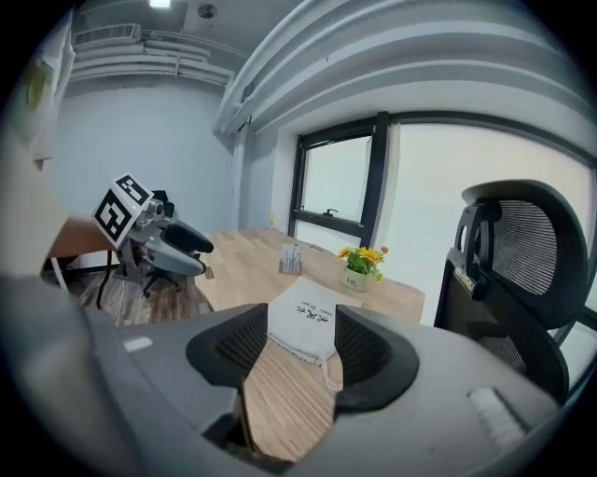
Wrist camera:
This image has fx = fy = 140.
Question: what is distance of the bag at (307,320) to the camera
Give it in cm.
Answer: 36.2 cm.

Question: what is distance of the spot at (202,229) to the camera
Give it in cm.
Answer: 186.0 cm.

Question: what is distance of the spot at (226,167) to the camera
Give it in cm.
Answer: 184.5 cm.

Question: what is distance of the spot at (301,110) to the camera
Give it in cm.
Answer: 97.0 cm.

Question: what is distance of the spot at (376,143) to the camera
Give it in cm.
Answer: 80.4 cm.

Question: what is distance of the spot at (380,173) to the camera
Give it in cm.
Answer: 82.3 cm.

